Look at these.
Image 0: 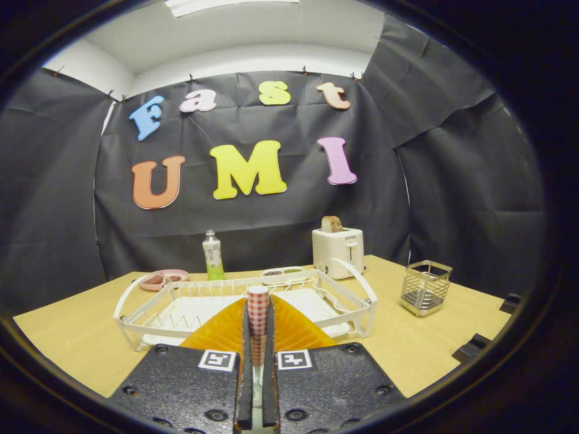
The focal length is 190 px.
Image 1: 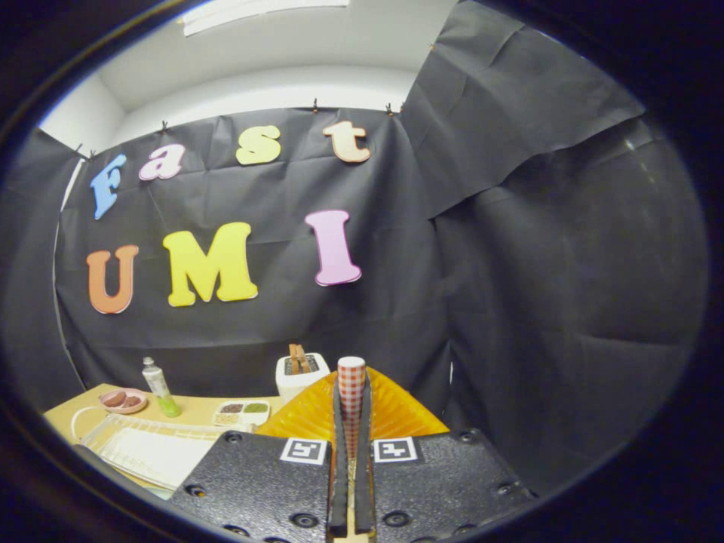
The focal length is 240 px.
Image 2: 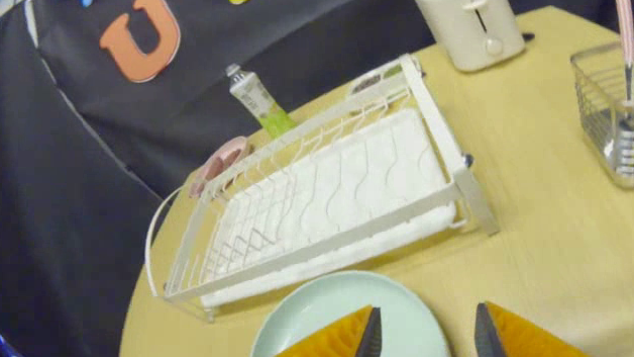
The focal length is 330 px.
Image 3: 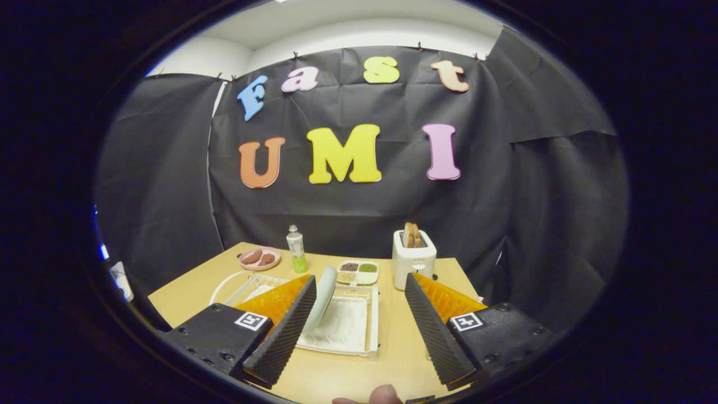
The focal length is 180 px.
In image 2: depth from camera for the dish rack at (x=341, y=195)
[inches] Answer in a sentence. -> Measured from the camera, the dish rack at (x=341, y=195) is 15.8 in away.
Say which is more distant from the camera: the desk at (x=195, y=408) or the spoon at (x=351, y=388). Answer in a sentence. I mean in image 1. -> Of the desk at (x=195, y=408) and the spoon at (x=351, y=388), the one sitting further away is the desk.
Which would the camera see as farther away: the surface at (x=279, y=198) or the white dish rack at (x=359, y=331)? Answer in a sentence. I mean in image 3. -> Comparing the white dish rack at (x=359, y=331) and the surface at (x=279, y=198), the more distant object is the surface at (x=279, y=198).
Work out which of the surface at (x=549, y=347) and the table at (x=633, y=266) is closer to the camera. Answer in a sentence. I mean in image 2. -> Between the surface at (x=549, y=347) and the table at (x=633, y=266), the lens is nearest to the surface at (x=549, y=347).
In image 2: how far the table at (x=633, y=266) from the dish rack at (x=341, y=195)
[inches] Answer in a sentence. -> The dish rack at (x=341, y=195) lies at a distance from the table at (x=633, y=266) of about 12.8 in.
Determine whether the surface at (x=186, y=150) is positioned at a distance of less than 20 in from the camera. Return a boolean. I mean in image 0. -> False
